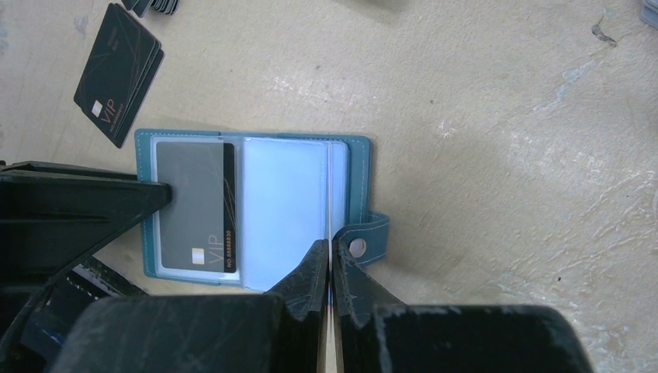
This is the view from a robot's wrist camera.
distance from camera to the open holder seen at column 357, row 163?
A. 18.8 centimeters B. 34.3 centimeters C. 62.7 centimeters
A.
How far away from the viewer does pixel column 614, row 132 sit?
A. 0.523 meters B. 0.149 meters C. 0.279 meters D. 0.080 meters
B.
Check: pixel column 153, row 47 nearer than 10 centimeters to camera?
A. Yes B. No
B.
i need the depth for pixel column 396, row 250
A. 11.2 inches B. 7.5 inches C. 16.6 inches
B.
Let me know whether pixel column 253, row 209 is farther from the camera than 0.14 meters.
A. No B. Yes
B.
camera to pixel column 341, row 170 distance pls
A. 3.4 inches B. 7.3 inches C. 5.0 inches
B.
